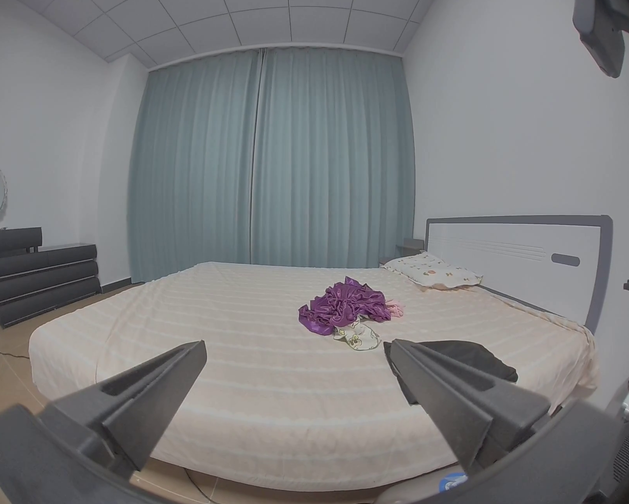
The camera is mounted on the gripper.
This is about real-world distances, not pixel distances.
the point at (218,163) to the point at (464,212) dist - 88.5 inches
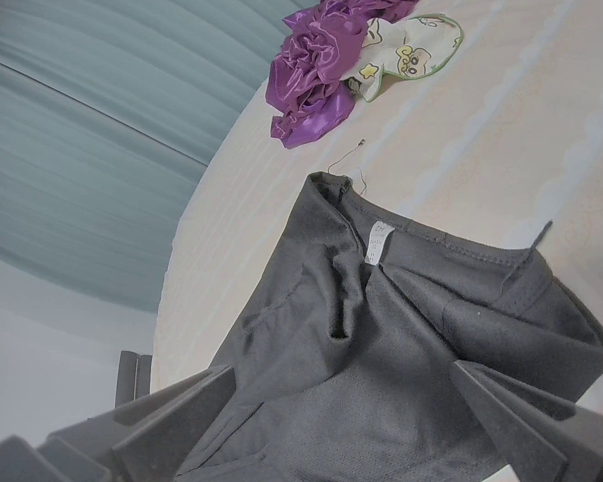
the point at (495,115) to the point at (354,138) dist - 5.6 inches
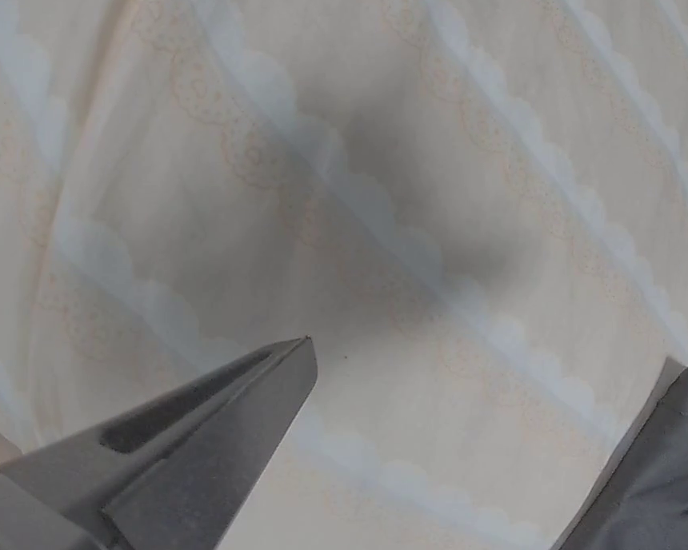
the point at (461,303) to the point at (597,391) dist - 4.0 inches
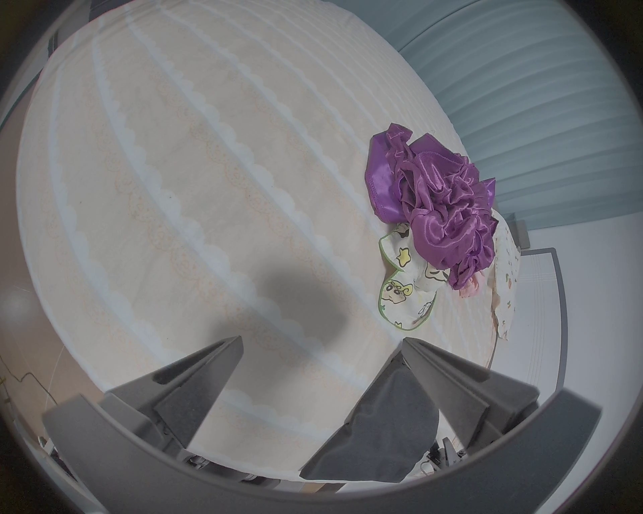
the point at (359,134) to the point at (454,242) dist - 7.6 inches
